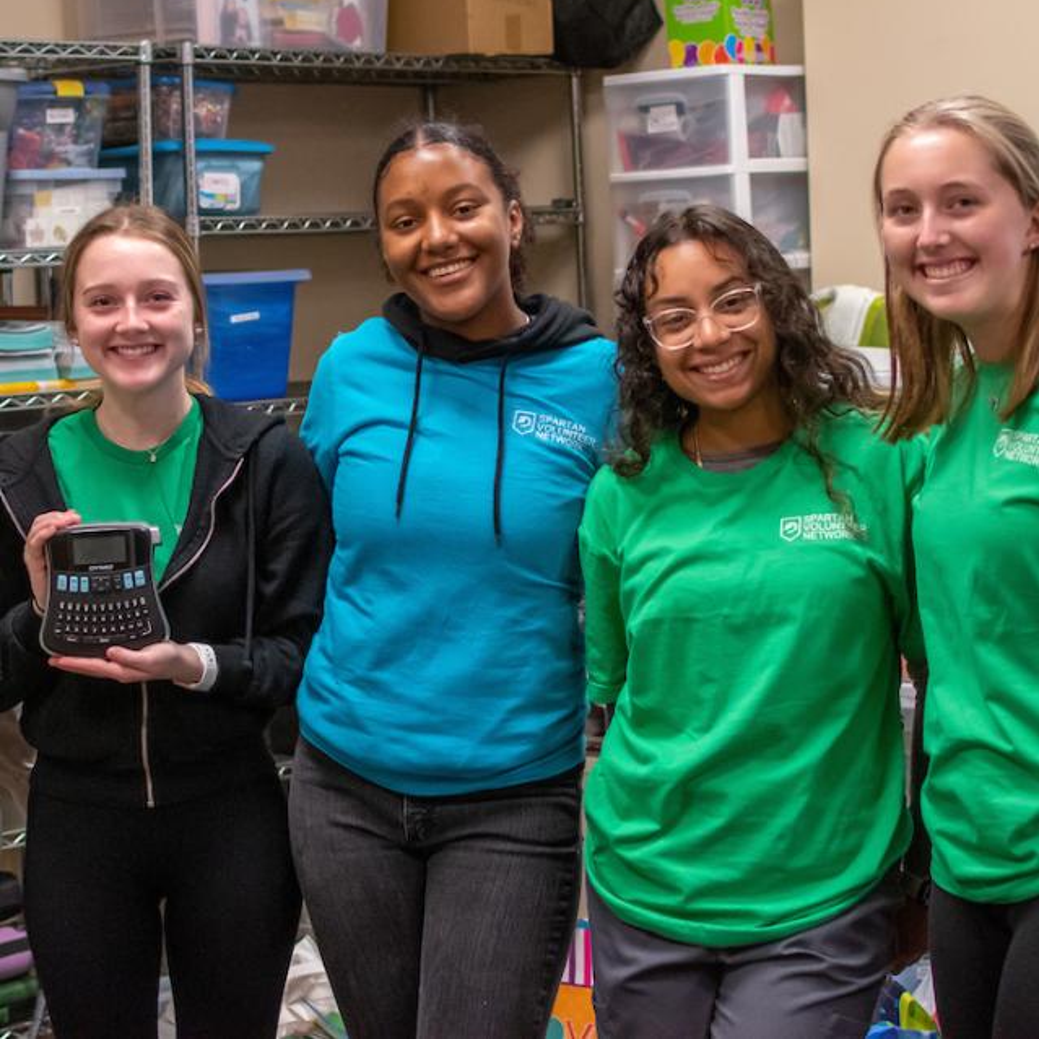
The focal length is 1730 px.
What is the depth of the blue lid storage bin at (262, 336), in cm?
368.6
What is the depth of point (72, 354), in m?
3.27
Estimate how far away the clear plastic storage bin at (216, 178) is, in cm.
365.6
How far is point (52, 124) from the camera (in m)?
3.36
